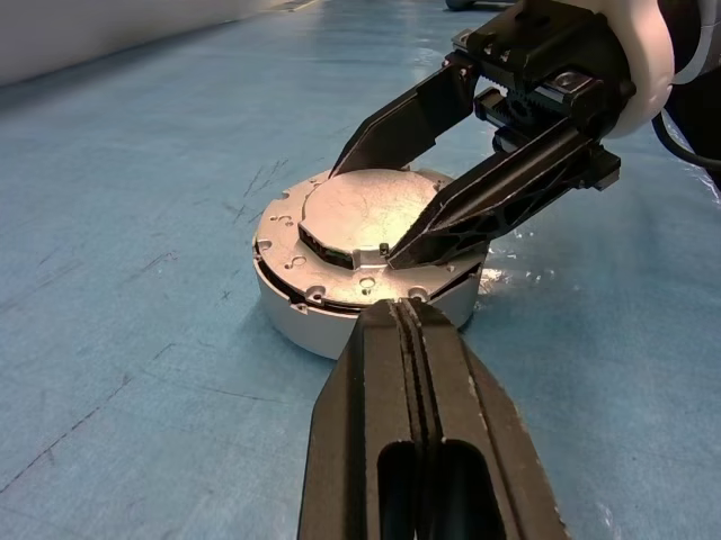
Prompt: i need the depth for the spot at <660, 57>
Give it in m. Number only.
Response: 0.141

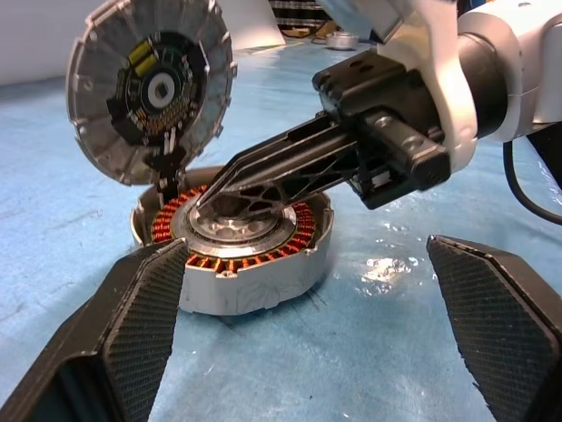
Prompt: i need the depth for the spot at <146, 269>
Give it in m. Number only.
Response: 0.076

